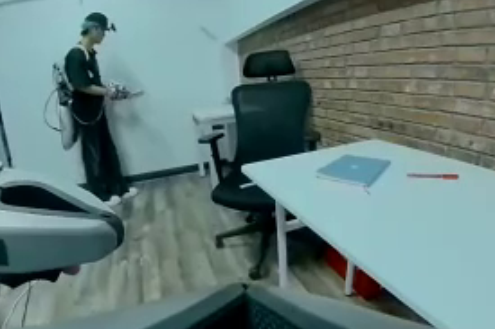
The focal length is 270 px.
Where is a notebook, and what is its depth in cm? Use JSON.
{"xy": [353, 169], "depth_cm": 73.9}
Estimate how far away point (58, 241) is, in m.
0.135
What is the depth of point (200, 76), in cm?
292.9
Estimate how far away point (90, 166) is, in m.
2.315
